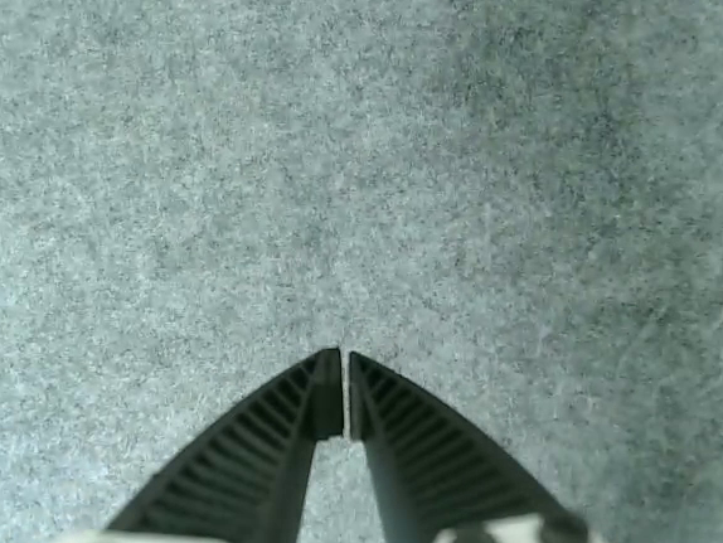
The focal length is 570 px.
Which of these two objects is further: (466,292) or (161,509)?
(466,292)

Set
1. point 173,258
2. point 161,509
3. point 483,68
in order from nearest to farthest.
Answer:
point 161,509 < point 483,68 < point 173,258

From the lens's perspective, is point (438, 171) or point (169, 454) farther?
point (169, 454)

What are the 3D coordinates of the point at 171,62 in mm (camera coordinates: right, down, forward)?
(-83, -92, 253)

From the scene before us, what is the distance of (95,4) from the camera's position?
0.833ft

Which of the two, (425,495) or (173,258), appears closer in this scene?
(425,495)

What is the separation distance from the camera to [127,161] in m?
0.261

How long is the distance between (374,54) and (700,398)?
205 millimetres

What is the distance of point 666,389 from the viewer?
24.7 centimetres

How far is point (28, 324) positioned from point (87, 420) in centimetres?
5.4

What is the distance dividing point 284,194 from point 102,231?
0.087m

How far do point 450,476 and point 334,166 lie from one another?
0.180 m

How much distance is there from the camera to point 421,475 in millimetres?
92

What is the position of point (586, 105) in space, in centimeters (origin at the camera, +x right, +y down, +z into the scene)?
(9.4, -6.9, 23.6)

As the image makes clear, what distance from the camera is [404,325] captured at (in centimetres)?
25.6

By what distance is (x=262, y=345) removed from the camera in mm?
265

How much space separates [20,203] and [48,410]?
0.328 ft

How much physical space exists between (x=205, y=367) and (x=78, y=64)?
0.148m

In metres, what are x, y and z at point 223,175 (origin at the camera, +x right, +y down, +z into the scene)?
(-0.062, -0.043, 0.256)

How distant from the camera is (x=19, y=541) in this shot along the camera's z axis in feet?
0.961

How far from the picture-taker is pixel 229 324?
0.265 m

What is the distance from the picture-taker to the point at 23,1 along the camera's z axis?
25.8cm

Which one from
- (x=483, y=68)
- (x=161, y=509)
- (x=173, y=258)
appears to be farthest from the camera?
(x=173, y=258)
